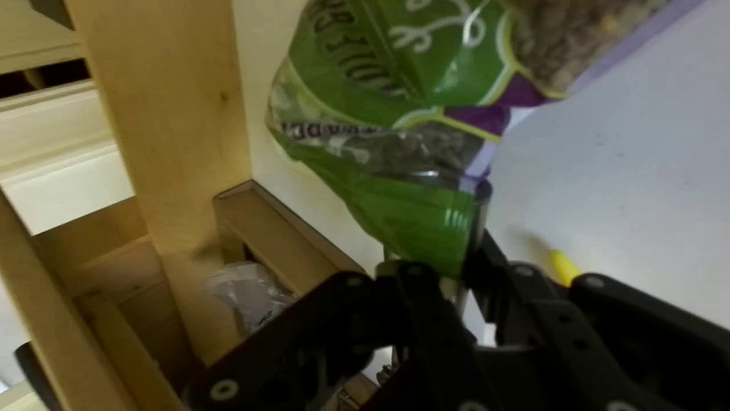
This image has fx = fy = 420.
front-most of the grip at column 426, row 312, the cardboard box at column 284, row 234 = The grip.
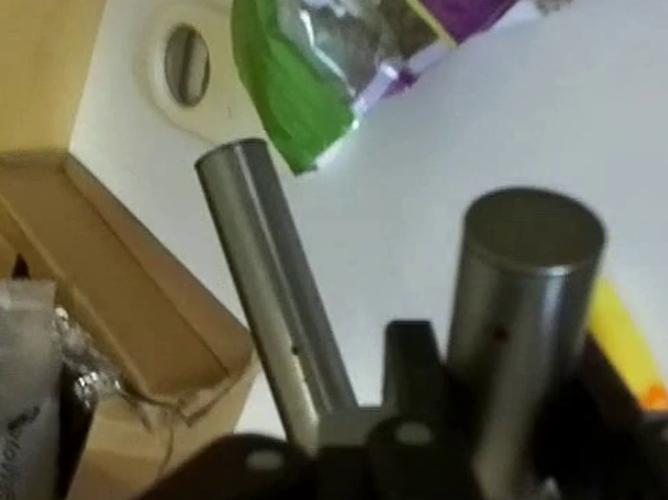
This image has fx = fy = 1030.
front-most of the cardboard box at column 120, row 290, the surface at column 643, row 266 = The surface at column 643, row 266.
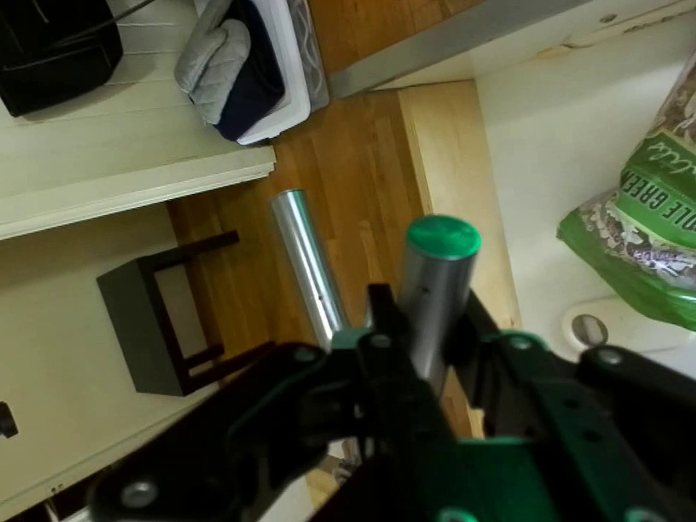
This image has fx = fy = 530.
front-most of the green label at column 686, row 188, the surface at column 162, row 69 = The green label at column 686, row 188.
